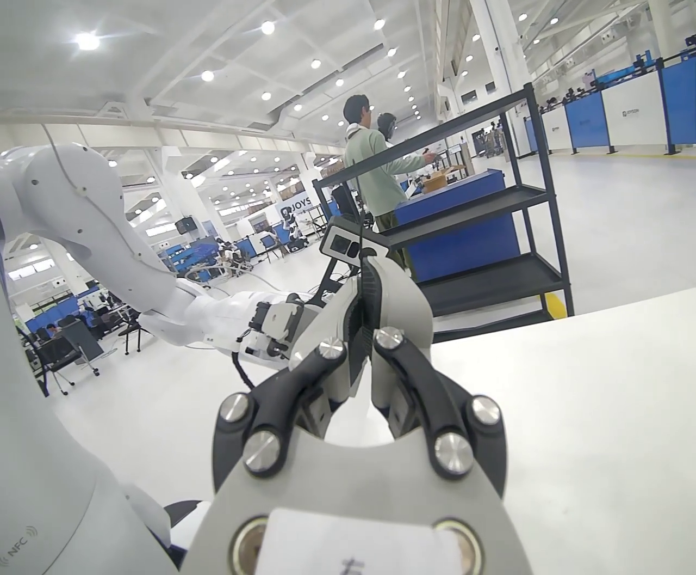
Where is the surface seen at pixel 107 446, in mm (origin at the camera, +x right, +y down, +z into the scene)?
(-1988, 1392, 1802)

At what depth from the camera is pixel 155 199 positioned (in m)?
5.76

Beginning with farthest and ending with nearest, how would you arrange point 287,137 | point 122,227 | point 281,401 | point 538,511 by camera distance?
point 287,137 > point 122,227 > point 538,511 > point 281,401

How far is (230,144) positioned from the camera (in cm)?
563.5

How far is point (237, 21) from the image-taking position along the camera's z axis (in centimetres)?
330.8

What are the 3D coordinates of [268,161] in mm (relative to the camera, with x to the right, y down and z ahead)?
(-2113, -2672, 6200)

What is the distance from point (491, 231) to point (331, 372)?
1.42 m

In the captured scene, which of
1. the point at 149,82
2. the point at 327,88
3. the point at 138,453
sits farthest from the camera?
the point at 327,88

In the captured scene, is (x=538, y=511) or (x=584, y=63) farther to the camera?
(x=584, y=63)

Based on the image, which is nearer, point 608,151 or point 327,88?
point 608,151

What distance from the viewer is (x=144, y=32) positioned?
2.85m

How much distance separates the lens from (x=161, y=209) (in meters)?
5.68

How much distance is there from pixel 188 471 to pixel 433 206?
2.08 metres

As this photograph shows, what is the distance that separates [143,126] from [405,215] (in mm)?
5425

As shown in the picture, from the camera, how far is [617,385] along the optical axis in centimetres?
30.3

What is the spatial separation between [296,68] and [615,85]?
16.567ft

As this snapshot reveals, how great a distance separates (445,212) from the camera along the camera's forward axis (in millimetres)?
1203

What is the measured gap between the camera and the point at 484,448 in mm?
60

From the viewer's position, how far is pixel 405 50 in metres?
5.54

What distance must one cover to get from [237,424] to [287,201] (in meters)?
6.21

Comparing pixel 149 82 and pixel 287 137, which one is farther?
pixel 287 137

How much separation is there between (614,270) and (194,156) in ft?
22.40

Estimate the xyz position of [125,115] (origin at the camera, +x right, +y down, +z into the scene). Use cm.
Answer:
(-384.3, -257.3, 389.4)
